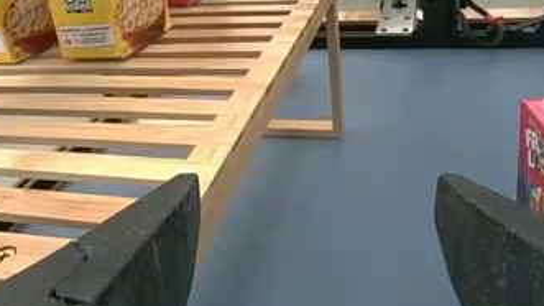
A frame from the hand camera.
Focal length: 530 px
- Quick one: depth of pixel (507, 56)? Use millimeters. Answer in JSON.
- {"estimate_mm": 675}
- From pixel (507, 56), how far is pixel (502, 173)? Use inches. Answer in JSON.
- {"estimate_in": 10.5}
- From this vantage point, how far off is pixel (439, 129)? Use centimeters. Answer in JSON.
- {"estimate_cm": 54.5}
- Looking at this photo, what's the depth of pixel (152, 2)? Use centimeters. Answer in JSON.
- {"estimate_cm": 34.0}
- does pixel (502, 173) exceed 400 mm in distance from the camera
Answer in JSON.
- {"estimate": true}
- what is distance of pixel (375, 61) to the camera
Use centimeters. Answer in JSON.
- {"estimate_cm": 70.4}
